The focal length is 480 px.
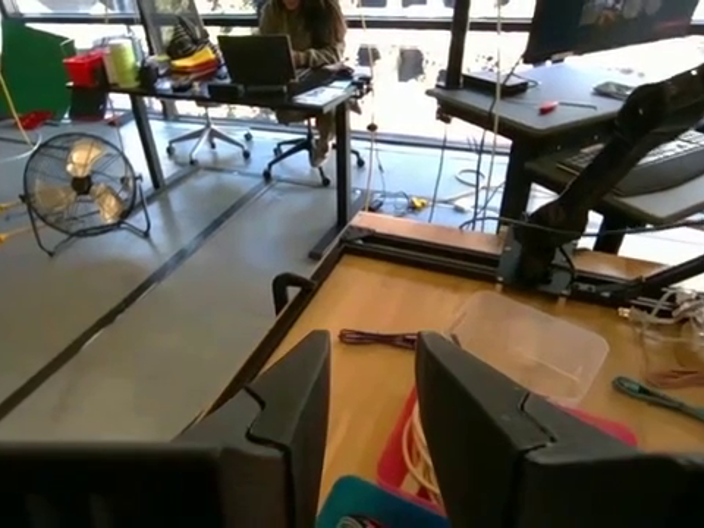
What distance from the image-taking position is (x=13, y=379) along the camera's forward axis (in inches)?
70.38

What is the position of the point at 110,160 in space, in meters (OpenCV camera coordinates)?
(-1.345, -0.577, 2.569)

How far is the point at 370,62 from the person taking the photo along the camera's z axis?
348.7 cm

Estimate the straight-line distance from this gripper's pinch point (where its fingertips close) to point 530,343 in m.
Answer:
0.71

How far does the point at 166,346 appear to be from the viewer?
1.95 m

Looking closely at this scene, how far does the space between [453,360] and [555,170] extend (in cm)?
117.2

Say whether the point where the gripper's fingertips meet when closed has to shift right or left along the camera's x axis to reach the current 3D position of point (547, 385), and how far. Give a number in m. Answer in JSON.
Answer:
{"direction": "right", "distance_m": 0.276}

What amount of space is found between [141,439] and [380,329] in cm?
119.9

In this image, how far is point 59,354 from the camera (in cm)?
190.2

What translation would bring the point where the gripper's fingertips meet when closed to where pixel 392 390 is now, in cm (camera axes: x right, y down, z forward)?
(5.3, 16.3, 57.7)

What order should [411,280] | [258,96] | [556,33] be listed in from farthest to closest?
[258,96] > [556,33] > [411,280]

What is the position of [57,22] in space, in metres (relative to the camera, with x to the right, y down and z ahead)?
(-2.629, -2.158, 4.085)

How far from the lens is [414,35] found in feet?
10.95

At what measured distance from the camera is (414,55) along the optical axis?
3.40m

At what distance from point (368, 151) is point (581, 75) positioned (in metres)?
2.07

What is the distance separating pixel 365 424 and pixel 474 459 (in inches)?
23.41

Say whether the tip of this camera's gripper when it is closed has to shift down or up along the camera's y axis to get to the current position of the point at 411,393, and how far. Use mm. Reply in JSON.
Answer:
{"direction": "down", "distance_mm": 165}

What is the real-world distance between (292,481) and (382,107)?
3766mm

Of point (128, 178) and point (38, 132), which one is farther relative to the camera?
point (38, 132)

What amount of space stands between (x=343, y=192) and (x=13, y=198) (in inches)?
89.97

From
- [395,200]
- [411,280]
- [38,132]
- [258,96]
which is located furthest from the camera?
[38,132]

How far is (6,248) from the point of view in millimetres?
2577

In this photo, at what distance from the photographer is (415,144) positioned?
141.70 inches

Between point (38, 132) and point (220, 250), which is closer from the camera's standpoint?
point (220, 250)

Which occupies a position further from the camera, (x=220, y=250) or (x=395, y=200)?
(x=395, y=200)

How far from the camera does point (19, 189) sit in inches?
125.17

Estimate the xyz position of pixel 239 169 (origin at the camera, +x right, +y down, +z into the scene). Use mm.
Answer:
(-828, -695, 3455)
